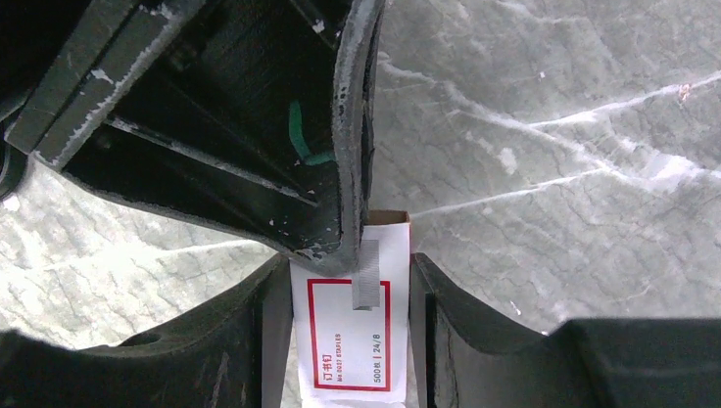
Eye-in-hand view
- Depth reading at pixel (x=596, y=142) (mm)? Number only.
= 142
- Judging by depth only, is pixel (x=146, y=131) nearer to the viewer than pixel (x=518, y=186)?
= Yes.
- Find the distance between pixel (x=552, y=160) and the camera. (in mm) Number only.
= 144
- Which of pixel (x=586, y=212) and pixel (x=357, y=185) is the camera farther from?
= pixel (x=586, y=212)
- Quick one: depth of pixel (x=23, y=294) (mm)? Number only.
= 165
